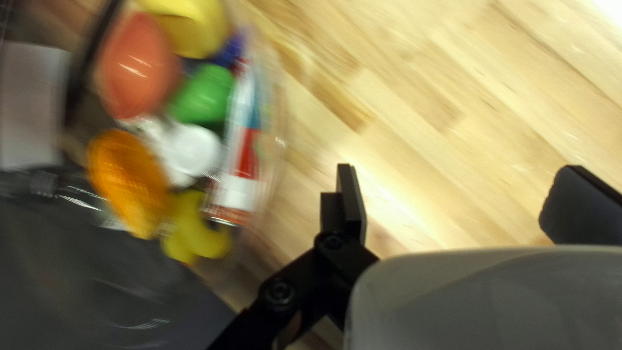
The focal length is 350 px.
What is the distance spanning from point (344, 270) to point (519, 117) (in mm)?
394

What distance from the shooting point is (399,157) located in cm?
44.6

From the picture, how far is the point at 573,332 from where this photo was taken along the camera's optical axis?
0.199 ft

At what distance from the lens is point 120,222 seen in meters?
0.392

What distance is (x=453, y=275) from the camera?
0.072 m

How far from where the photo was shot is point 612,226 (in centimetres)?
11.5

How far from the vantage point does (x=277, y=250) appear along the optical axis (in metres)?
0.535

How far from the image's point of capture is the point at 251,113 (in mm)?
331

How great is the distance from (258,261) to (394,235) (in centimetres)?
21.9

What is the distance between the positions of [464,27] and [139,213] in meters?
0.408

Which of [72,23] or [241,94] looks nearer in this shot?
[241,94]

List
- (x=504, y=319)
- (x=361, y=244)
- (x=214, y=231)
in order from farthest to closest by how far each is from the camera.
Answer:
(x=214, y=231) → (x=361, y=244) → (x=504, y=319)

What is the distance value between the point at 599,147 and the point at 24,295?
0.709m

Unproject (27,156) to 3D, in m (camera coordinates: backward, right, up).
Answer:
(-0.361, -0.298, 0.024)

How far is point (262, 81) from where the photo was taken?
338mm

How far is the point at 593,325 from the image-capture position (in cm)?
6.2

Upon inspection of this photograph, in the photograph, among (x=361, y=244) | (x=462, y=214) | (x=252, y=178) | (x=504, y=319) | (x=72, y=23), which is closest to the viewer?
(x=504, y=319)

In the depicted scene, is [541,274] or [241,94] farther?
[241,94]

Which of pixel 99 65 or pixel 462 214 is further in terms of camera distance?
pixel 99 65

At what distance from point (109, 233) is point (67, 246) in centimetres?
4.2

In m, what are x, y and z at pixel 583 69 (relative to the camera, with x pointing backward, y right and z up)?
(-0.368, 0.292, 0.117)

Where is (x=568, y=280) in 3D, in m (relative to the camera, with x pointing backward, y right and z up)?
(-0.071, 0.053, -0.021)

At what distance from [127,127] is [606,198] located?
1.319 feet
